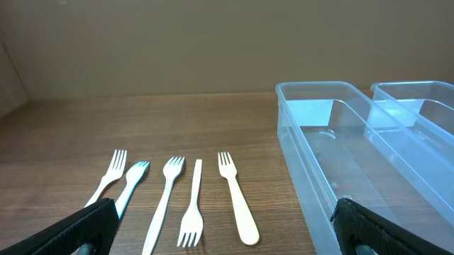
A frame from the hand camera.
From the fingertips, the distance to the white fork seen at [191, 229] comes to 20.4 centimeters.
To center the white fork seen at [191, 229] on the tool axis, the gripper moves 4.2 centimeters to the left and 15.7 centimeters down.
